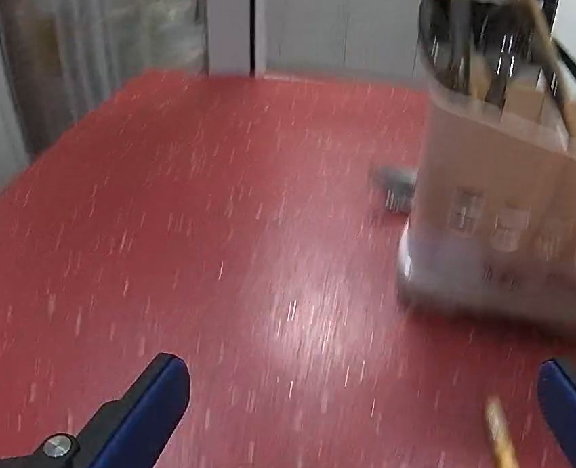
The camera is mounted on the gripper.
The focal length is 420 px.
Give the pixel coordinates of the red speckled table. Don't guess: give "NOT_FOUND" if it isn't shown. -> 221,215
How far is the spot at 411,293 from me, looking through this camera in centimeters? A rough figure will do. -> 24 cm.
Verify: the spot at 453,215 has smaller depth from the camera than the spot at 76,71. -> Yes.
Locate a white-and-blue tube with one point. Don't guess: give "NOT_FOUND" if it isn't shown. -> NOT_FOUND
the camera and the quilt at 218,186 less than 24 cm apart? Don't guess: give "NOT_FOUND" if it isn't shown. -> NOT_FOUND
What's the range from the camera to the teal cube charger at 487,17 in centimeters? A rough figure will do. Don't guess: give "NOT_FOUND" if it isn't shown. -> NOT_FOUND
